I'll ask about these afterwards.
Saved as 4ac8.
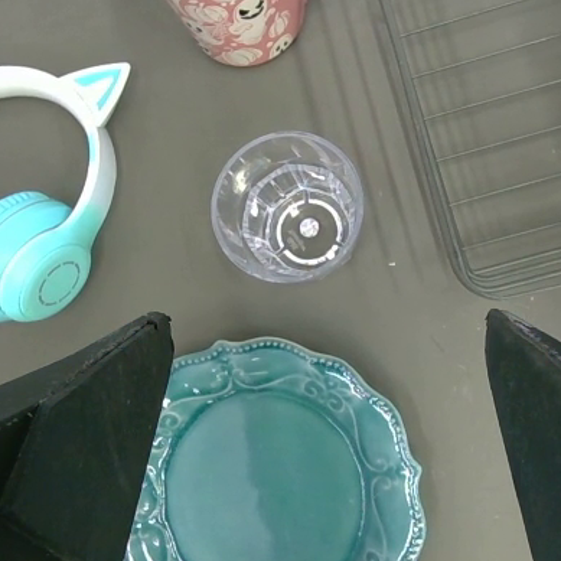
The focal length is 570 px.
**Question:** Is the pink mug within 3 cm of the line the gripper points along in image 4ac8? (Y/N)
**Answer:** N

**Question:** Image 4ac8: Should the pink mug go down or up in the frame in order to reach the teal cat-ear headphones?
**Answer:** down

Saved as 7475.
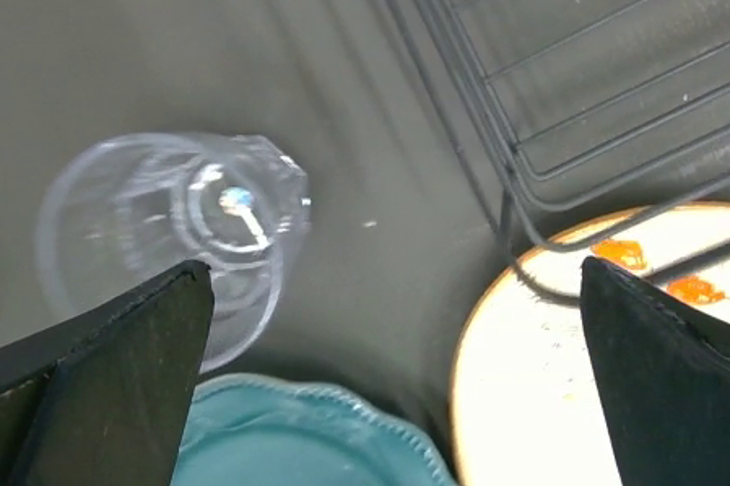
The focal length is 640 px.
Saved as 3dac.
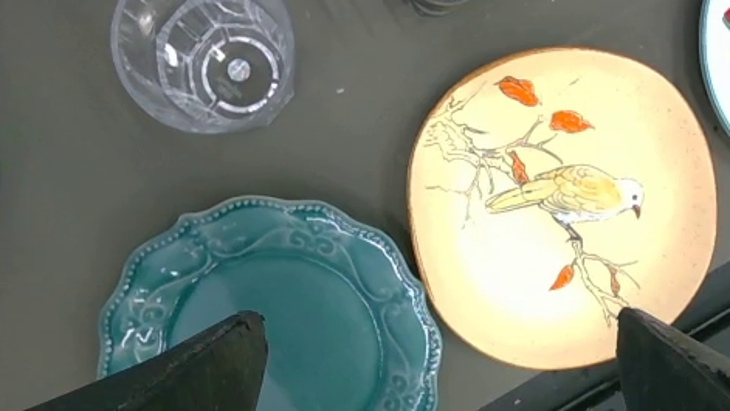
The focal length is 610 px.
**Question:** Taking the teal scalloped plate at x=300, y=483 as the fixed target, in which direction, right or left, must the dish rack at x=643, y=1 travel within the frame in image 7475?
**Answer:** left

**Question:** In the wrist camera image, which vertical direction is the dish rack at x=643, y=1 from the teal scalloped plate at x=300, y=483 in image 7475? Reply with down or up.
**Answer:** up

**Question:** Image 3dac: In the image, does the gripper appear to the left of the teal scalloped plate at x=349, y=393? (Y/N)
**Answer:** N

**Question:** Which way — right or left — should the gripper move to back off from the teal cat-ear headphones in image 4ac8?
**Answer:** right

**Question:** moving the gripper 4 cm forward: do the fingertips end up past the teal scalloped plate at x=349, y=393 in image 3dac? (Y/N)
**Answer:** N

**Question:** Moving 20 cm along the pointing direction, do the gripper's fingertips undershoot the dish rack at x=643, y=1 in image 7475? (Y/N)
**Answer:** N

